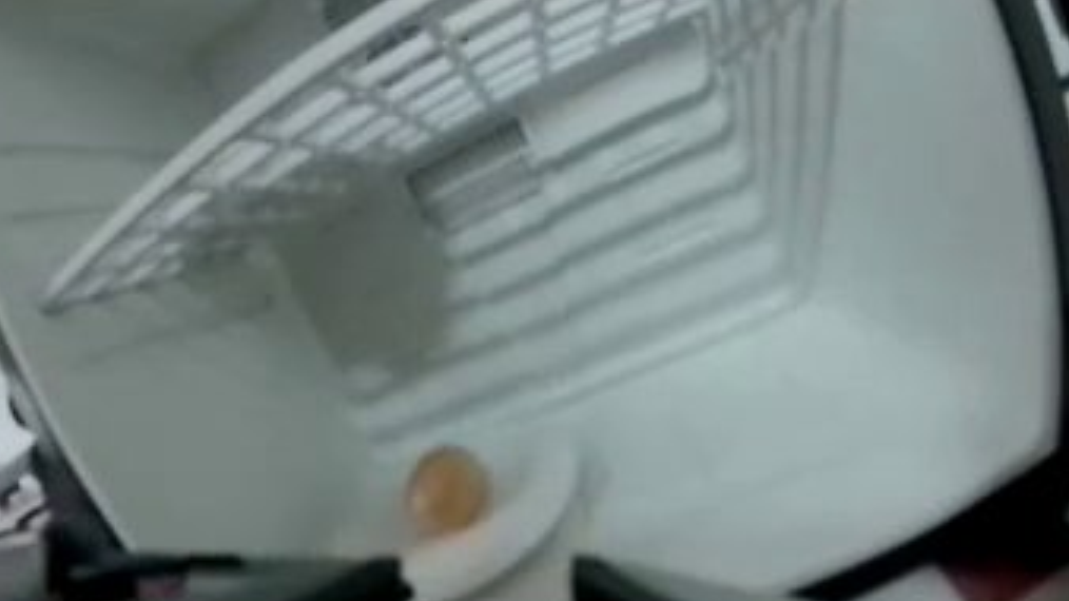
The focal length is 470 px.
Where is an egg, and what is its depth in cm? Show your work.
Position in the image: (447, 485)
Edges: (407, 507), (485, 473)
Span in the image = √((485 - 407)² + (507 - 473)²) = 85 px
Physical span ≈ 4.5 cm
Distance from the camera = focal length × physical span / span in the image = 470 × 4.5 / 85 = 24.9 cm
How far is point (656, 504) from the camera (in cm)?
19.6
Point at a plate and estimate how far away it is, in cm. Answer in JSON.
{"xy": [526, 526], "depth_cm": 21.9}
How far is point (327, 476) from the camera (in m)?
0.317
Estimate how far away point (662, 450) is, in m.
0.227
